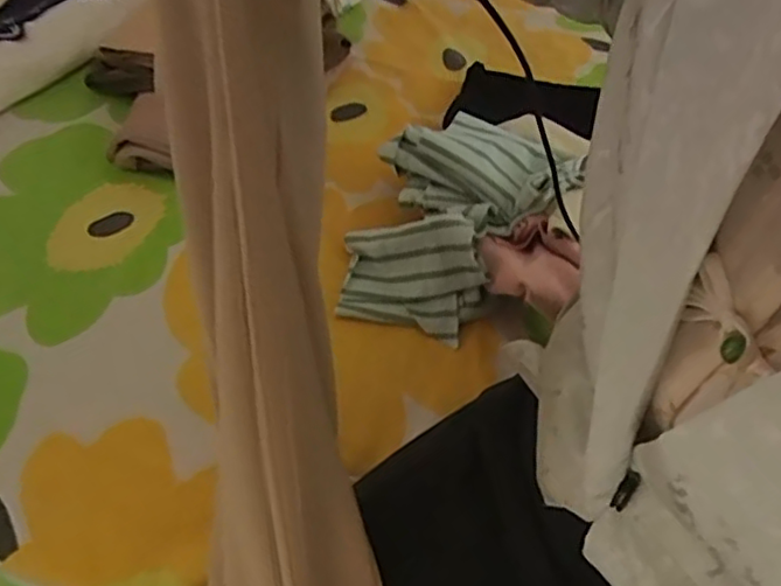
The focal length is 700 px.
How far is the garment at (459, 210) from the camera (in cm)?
74.4
